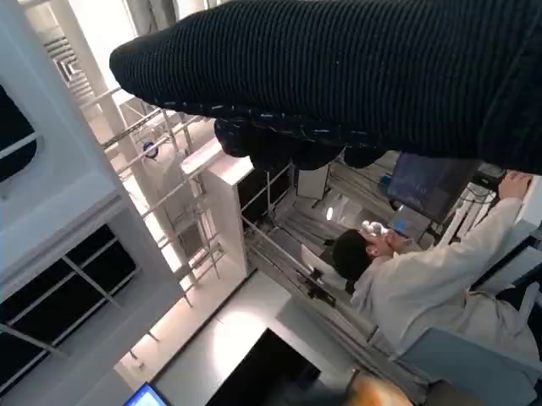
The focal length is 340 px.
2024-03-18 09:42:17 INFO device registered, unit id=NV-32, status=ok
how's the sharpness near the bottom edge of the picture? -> it's a bit blurry down there, with an orange and dark smear that's hard to make out.
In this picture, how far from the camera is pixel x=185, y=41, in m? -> 0.076 m.
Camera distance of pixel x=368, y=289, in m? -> 1.130 m.
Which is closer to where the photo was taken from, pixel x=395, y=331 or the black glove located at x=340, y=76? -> The black glove located at x=340, y=76.
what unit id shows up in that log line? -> it's NV-32
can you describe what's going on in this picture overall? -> it's a tilted view of a cluttered indoor workspace with white frames, railings and screens. a person in a light top with dark hair or a dark cap is on the right near a monitor, and a dark ribbed, glove-like shape covers much of the top.
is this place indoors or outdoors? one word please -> indoors
